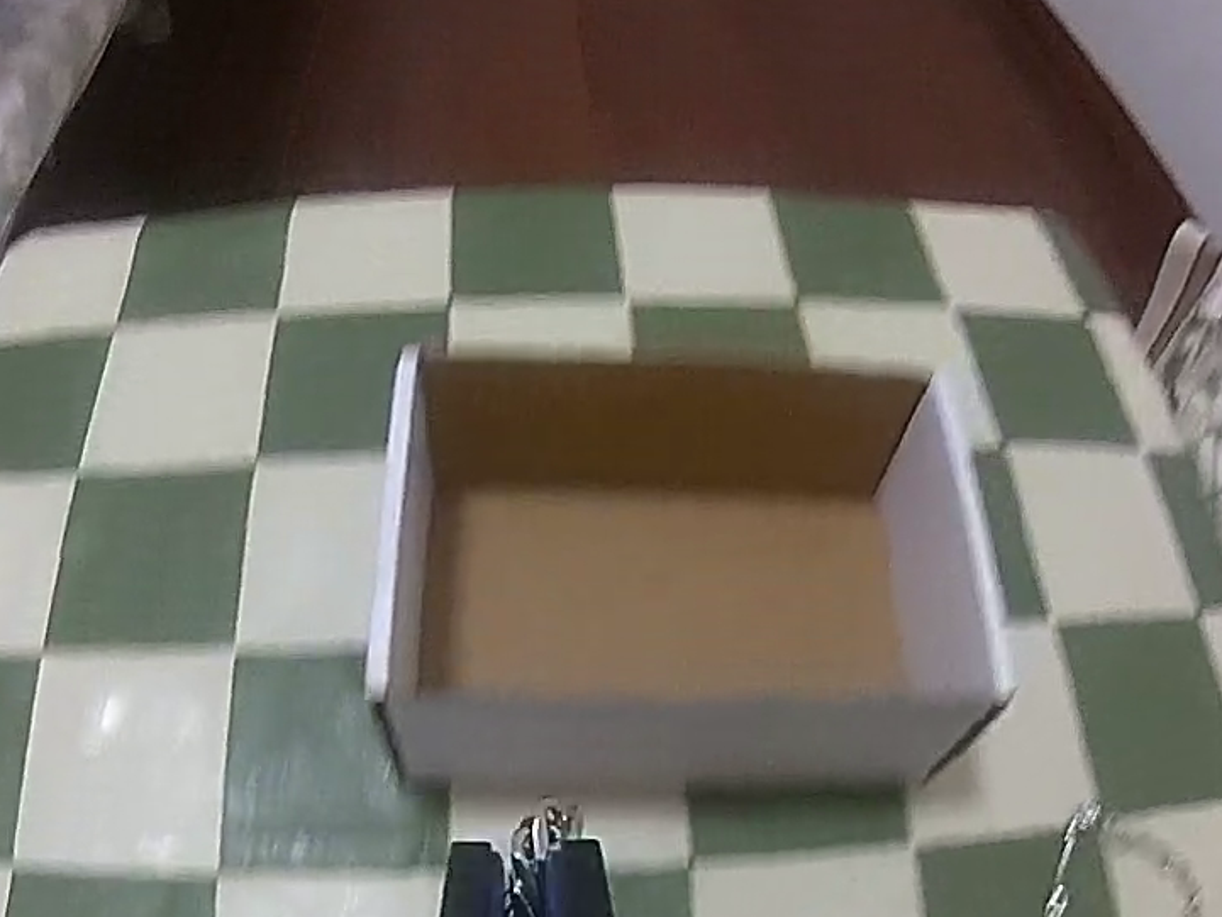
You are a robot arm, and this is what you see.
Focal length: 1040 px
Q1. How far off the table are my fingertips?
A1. 19.1 centimeters.

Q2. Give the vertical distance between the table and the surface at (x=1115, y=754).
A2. 0.0 centimeters.

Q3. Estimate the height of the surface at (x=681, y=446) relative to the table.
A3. 2.7 centimeters.

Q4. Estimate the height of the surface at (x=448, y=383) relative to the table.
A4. 5.7 centimeters.

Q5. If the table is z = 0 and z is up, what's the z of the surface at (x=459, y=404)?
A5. 4.6 centimeters.

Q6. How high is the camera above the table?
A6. 32.3 centimeters.

